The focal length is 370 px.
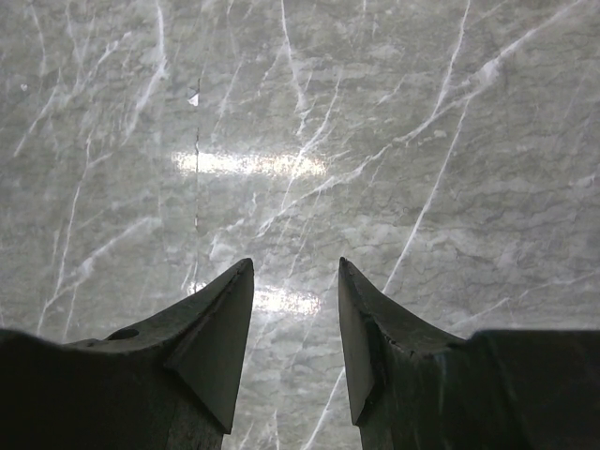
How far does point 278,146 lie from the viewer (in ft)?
0.988

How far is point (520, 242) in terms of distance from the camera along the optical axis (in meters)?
0.271

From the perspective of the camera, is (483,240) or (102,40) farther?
(102,40)

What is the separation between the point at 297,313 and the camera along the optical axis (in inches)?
12.17

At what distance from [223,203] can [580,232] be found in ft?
0.899

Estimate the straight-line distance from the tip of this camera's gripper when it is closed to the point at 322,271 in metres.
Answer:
0.155

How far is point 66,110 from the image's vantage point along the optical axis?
33.8 cm

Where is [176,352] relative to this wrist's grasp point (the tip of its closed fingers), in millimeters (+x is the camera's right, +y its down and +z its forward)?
(-19, 6, -81)

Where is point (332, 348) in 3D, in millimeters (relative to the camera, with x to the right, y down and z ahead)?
(21, 104, 305)

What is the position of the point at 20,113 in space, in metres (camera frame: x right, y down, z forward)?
(-0.275, -0.104, 0.348)

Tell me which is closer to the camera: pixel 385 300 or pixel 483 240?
pixel 385 300

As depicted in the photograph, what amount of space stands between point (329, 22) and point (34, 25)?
0.906 feet

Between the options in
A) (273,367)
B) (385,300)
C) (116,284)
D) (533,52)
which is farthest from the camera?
(116,284)

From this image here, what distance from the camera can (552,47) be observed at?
0.257 meters

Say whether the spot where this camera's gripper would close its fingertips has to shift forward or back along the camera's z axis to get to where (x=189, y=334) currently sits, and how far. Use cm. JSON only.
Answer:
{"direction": "back", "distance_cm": 7.1}

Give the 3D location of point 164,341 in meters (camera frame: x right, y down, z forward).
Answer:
(-0.027, 0.022, 0.070)

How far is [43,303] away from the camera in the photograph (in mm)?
360

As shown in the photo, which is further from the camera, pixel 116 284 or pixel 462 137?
pixel 116 284

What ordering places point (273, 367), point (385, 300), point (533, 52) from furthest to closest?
1. point (273, 367)
2. point (533, 52)
3. point (385, 300)

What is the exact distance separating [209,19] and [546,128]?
10.85 inches

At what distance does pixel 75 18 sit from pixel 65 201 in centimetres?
16.6

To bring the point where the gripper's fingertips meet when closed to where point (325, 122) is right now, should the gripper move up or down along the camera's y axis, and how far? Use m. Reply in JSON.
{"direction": "up", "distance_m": 0.098}

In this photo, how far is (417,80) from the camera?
27.6cm

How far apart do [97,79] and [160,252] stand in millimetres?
167

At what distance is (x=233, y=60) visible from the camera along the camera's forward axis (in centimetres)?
30.3

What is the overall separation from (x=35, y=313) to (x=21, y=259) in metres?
0.056

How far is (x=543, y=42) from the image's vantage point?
258 millimetres
